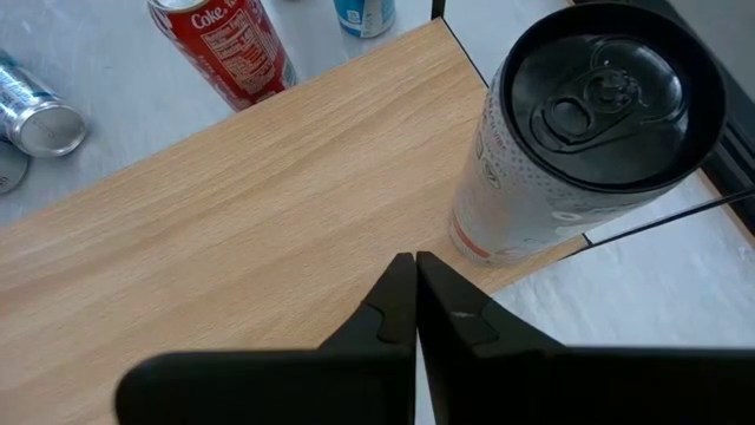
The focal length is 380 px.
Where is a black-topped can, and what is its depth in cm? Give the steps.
Location: (602, 122)
Edge pixels: (528, 31), (614, 217)
Span in the image = sqrt((614 - 528)^2 + (217 - 31)^2) = 205 px
True span: about 5.9 cm
Depth = focal length * true span / span in the image = 380 * 5.9 / 205 = 10.9 cm
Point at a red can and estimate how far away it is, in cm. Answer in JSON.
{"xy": [218, 30], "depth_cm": 22.8}
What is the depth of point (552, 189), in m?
0.107
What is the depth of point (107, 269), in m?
0.265
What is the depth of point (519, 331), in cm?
6.4
